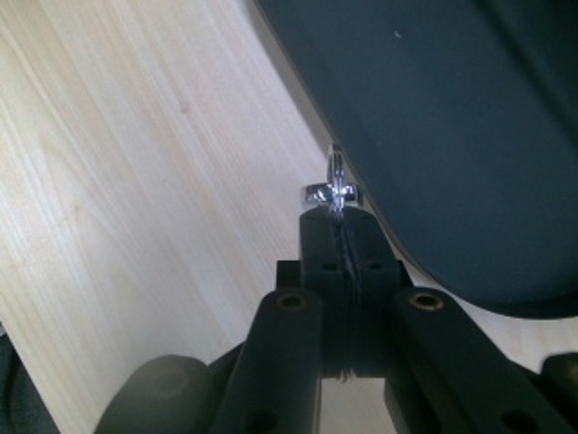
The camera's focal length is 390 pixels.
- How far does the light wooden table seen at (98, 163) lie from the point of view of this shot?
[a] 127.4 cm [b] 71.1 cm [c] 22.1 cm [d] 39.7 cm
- c
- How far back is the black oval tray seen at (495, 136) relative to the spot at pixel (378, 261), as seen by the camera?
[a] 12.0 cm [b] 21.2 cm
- a
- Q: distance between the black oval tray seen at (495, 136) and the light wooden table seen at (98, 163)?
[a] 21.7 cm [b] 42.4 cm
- a
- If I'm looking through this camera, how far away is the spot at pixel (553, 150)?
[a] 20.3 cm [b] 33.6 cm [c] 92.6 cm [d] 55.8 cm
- a
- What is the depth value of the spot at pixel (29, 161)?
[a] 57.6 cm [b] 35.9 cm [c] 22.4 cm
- c
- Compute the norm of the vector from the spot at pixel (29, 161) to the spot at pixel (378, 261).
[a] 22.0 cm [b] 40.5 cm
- a
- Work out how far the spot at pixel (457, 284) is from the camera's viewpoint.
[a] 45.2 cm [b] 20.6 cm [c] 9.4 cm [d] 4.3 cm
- b
